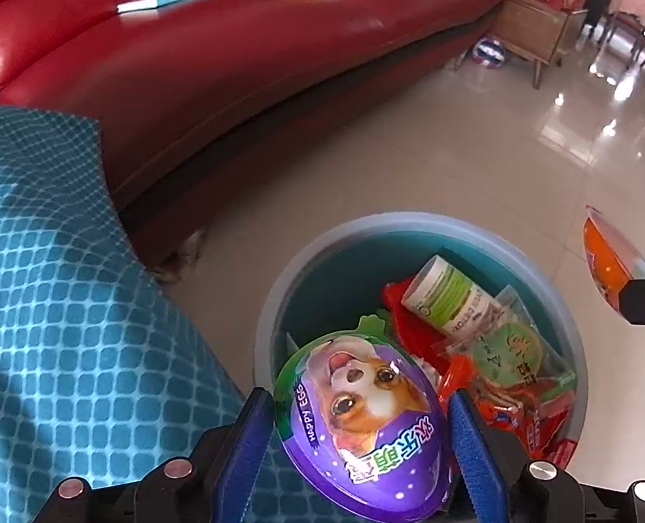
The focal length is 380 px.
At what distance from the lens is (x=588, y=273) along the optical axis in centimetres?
79.7

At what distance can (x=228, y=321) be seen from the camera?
0.689m

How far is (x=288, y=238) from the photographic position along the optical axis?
805mm

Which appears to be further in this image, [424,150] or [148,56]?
[424,150]

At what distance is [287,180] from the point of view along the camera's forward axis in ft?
2.967

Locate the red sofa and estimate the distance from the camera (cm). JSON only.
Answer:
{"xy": [221, 46], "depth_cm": 52.8}

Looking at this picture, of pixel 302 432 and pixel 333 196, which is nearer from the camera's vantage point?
pixel 302 432

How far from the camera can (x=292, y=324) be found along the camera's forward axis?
0.257 meters

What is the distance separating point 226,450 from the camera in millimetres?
77

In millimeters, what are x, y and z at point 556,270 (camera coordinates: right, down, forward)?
(568, 8, 799)

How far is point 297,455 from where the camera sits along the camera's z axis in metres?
0.101

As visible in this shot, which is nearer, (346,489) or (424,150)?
(346,489)

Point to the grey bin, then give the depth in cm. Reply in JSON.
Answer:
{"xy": [270, 297], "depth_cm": 23.9}

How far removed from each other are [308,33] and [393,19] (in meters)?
0.281

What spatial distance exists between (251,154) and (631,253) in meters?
0.619

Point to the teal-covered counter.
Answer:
(30, 297)

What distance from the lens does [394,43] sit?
787 millimetres

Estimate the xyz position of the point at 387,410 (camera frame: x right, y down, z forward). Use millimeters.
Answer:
(17, 40, 95)

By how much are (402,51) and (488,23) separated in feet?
2.456

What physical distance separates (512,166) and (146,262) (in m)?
1.008
